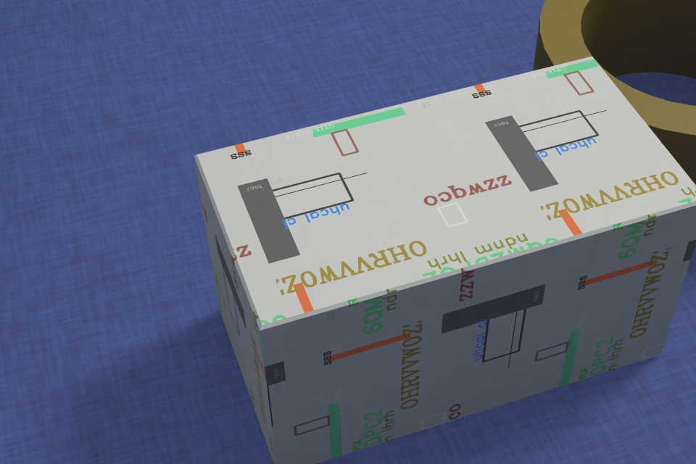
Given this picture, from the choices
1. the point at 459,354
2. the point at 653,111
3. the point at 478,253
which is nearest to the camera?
the point at 478,253

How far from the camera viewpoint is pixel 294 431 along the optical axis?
12.05 inches

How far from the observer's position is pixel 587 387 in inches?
13.36

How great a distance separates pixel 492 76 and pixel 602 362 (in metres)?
0.145

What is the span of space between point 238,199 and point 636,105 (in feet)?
0.448

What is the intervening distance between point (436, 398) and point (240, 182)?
0.084 meters

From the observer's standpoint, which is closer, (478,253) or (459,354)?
(478,253)

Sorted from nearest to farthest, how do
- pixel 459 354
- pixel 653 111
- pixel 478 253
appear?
pixel 478 253
pixel 459 354
pixel 653 111

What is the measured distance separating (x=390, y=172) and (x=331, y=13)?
0.183m

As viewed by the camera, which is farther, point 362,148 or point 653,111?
point 653,111

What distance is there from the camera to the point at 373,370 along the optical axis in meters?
0.298

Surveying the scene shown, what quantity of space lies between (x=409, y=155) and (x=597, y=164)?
0.169 feet

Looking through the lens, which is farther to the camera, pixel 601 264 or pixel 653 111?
pixel 653 111

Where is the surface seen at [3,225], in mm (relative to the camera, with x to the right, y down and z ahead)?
(-120, -2, 389)

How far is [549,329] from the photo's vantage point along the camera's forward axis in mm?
314

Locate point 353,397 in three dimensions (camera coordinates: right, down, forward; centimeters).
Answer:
(0.1, 4.5, 30.4)

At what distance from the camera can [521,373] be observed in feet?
1.068

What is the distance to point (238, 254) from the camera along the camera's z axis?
28.5 centimetres

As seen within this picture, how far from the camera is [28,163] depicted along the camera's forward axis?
41.1 centimetres

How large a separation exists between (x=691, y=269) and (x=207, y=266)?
0.161 m

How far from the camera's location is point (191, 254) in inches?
14.91

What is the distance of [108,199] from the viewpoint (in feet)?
1.304

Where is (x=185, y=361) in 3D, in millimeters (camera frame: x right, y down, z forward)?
(-51, 41, 349)
